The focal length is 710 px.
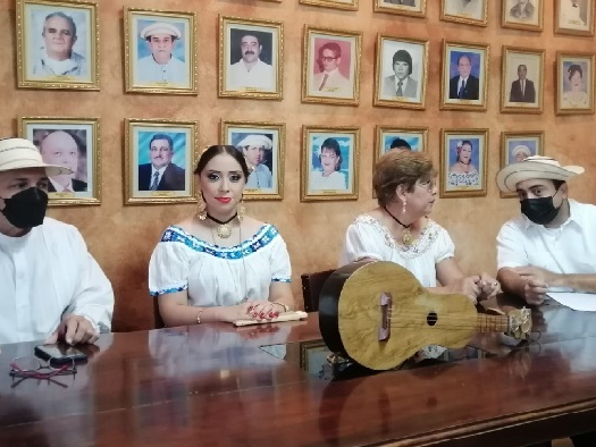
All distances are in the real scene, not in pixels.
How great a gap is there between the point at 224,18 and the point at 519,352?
2.54 metres

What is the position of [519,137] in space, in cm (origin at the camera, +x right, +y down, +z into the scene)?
(156, -61, 506)

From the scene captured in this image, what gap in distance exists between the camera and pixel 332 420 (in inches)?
62.3

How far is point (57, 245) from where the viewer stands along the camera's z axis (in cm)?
285

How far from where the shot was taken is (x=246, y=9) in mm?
4005

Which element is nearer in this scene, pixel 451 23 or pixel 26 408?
pixel 26 408

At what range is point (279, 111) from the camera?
164 inches

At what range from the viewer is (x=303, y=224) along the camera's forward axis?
4.29 meters

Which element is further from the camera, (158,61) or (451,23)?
(451,23)

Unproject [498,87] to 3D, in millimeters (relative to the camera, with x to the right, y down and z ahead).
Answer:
(1397, -944, 4972)

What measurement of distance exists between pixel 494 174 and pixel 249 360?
339 centimetres

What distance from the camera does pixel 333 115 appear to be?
4344mm

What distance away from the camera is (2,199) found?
103 inches

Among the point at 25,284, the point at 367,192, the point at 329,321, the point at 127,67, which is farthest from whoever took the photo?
the point at 367,192

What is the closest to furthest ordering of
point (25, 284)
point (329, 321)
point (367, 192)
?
point (329, 321), point (25, 284), point (367, 192)

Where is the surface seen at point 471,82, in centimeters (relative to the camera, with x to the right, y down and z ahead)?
(118, -96, 485)

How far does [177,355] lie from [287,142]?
2.27m

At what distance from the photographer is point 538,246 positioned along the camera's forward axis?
11.9ft

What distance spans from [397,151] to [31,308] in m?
1.83

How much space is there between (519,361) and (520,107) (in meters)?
3.32

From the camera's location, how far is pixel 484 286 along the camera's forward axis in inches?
116

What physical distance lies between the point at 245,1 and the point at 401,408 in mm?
2924

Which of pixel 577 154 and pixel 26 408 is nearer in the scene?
pixel 26 408
